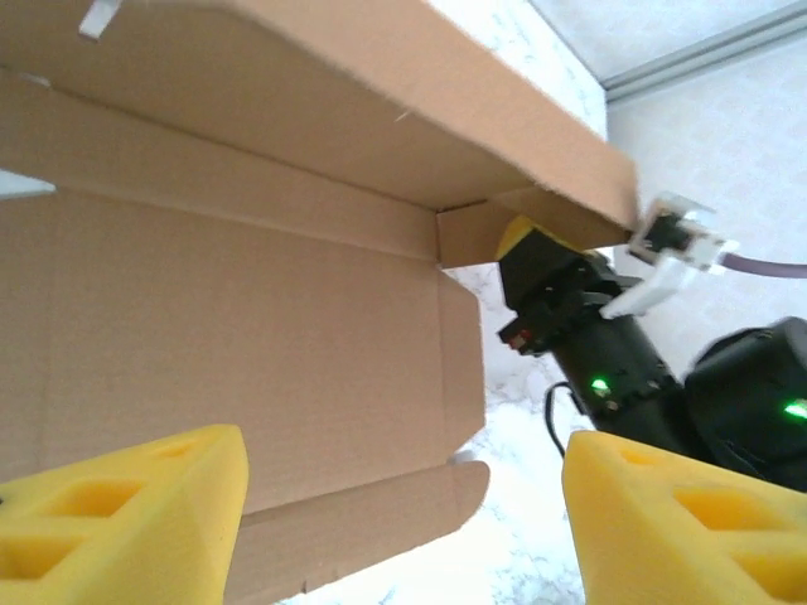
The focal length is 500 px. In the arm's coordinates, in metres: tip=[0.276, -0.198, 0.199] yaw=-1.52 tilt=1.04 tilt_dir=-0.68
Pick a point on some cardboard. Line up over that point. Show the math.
Cardboard: pixel (270, 169)
Where the gripper would land: (93, 414)
Error right in the image ≈ 0.080 m
Error up in the image ≈ 0.145 m
Image right, in the arm's axes = (cos(yaw), sin(yaw)) = (cos(-1.52), sin(-1.52)) = (0.051, -0.999)
Image up, in the arm's axes = (-sin(yaw), cos(yaw)) = (0.999, 0.051)
Move = error right × image right + error up × image up = 0.080 × (0.051, -0.999) + 0.145 × (0.999, 0.051) = (0.149, -0.073) m
New position = tip + move = (0.276, -0.198) + (0.149, -0.073) = (0.425, -0.271) m
Distance to move = √(0.149² + (-0.073)²) = 0.166 m
Lined up before moving (within 0.02 m)? 0.166 ≥ 0.02, so no
